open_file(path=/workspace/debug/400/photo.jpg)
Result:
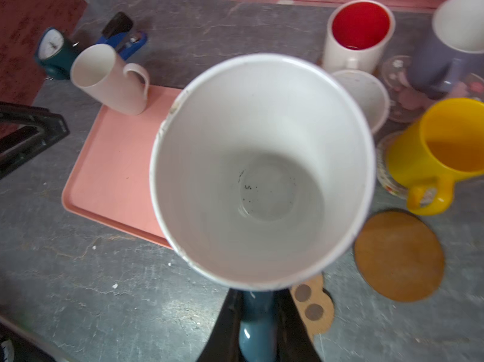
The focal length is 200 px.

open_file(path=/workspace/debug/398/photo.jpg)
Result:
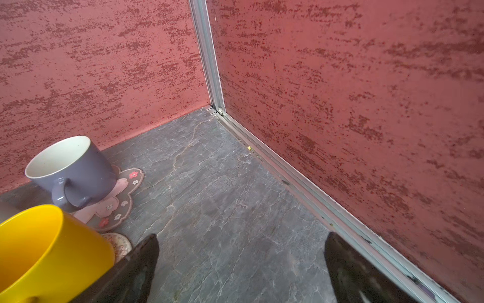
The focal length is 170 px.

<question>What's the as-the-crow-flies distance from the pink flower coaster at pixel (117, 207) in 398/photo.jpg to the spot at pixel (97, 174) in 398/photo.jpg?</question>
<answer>6.2cm</answer>
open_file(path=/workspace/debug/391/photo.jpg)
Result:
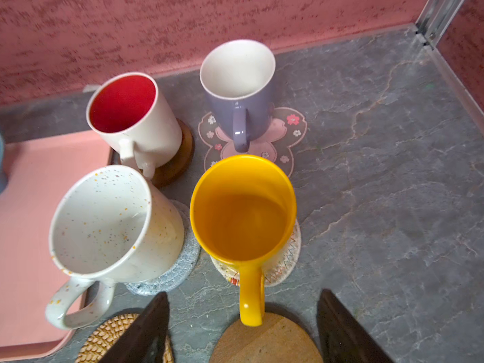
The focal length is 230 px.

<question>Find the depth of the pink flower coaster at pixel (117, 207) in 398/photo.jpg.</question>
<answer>29.2cm</answer>
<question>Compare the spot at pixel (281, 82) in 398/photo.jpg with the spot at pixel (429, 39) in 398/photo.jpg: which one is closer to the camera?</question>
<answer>The spot at pixel (429, 39) in 398/photo.jpg</answer>
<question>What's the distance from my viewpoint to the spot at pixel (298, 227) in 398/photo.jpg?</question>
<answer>23.9cm</answer>
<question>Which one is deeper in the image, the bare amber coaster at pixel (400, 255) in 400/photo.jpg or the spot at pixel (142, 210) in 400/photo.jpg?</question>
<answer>The spot at pixel (142, 210) in 400/photo.jpg</answer>
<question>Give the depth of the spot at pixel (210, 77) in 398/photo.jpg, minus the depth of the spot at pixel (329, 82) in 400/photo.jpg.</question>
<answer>42.3cm</answer>
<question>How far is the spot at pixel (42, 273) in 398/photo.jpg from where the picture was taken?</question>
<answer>14.4cm</answer>
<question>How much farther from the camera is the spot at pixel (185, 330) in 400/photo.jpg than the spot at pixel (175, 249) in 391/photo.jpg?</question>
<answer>8.5cm</answer>
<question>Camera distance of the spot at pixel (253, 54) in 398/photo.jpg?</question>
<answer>33.3cm</answer>
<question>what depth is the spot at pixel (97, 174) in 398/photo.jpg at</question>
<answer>28.4cm</answer>
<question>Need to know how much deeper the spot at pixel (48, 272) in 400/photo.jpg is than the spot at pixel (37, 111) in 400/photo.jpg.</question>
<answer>24.7cm</answer>
